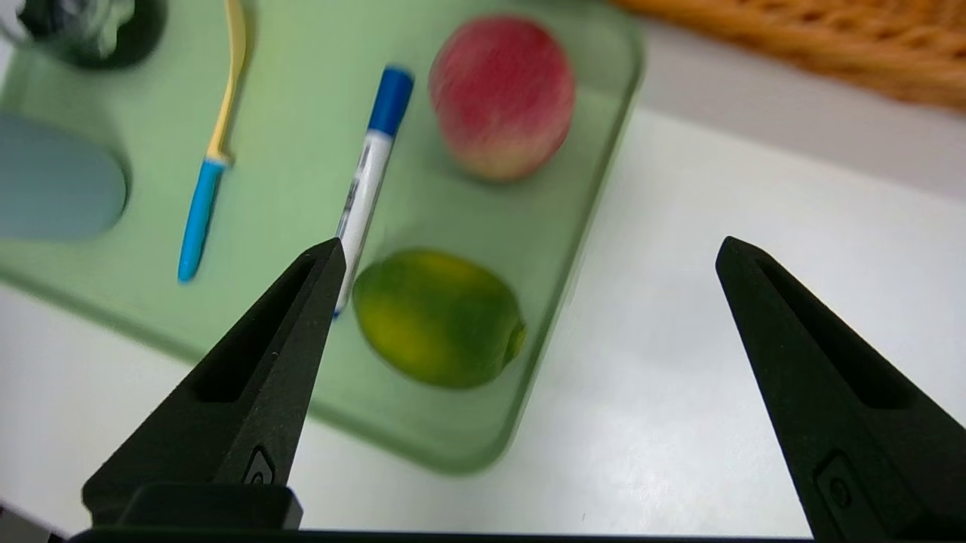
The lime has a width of 0.085m.
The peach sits 0.210m from the camera.
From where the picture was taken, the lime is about 0.215m away.
